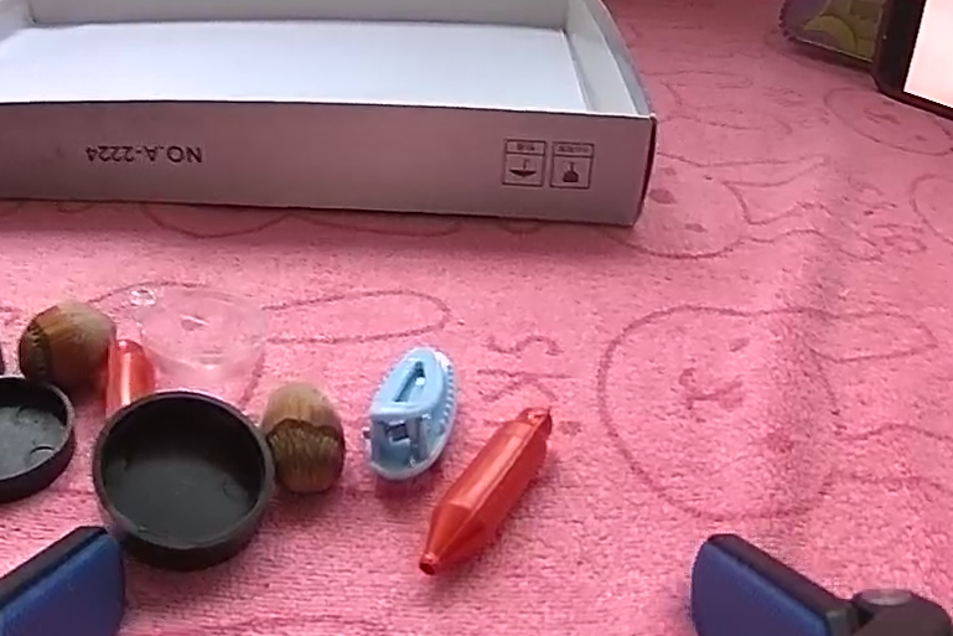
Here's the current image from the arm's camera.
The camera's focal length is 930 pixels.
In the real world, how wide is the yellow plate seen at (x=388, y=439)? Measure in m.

Not in frame

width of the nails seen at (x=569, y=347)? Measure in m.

Not in the image

